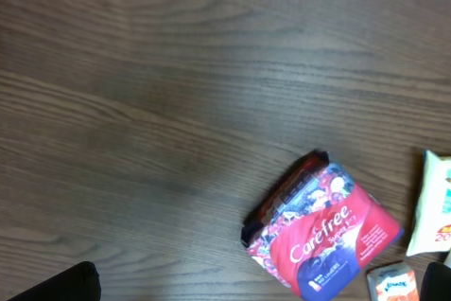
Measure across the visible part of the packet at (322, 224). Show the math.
Actual size ≈ 12.6 cm
Edges: (272, 274), (360, 187)
Apparent size = √((360 - 272)² + (274 - 187)²) = 124 px
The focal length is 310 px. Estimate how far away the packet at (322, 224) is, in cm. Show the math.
Distance = focal length × actual size / apparent size = 310 × 12.6 / 124 = 31.5 cm
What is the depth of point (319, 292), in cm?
32.6
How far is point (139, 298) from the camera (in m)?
0.37
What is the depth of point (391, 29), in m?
0.32
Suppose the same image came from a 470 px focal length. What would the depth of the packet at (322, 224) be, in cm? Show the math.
Distance = focal length × actual size / apparent size = 470 × 12.6 / 124 = 47.8 cm
